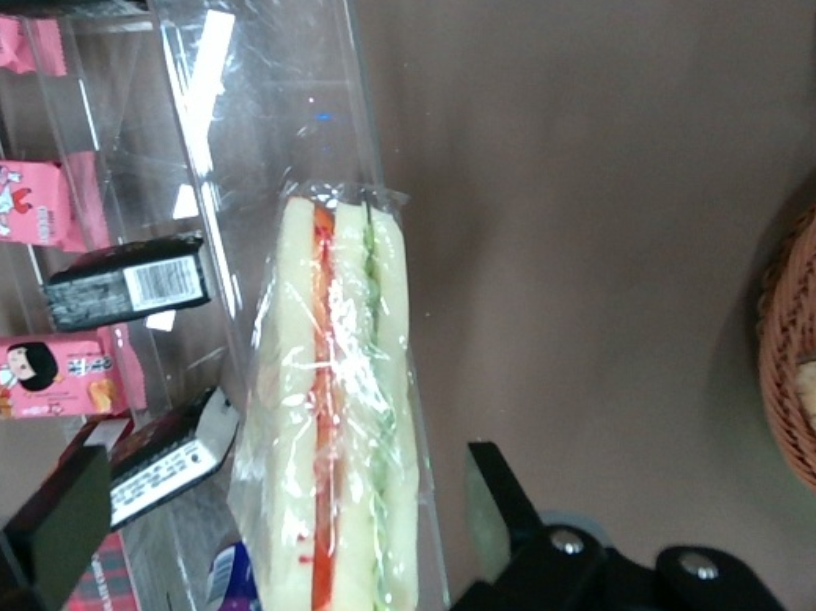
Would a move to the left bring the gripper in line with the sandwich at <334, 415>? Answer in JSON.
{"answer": false}
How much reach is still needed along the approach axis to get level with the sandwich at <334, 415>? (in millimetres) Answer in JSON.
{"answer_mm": 41}
